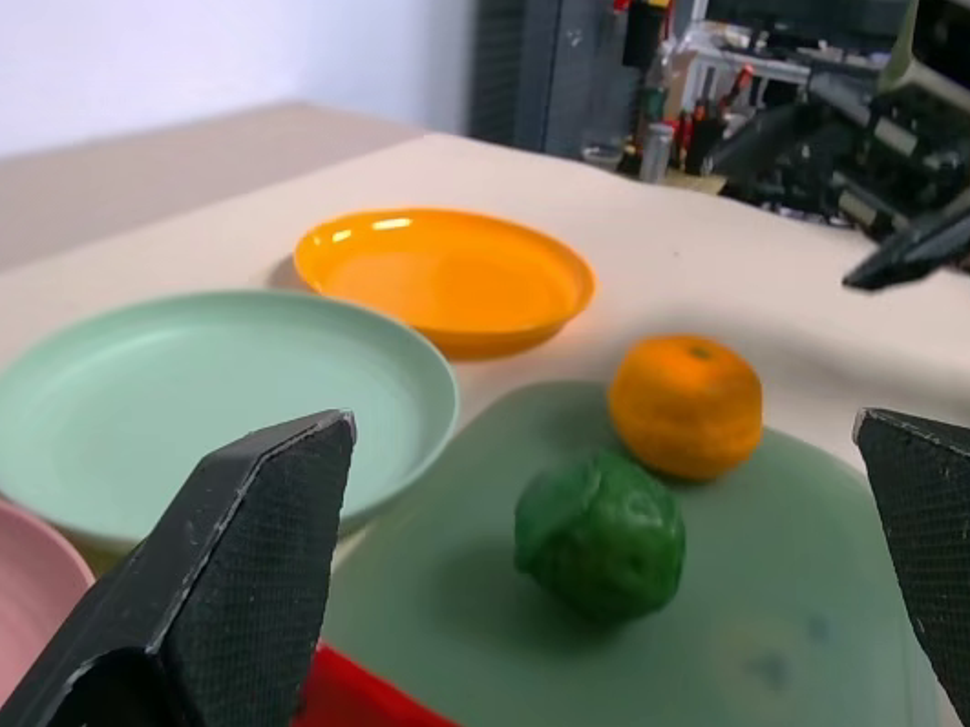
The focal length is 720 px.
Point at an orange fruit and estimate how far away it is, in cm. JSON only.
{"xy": [684, 395], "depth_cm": 30.9}
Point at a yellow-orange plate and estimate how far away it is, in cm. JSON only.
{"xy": [486, 285], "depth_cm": 49.5}
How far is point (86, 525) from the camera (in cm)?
23.4
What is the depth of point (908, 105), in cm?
29.6
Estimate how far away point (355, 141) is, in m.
0.76
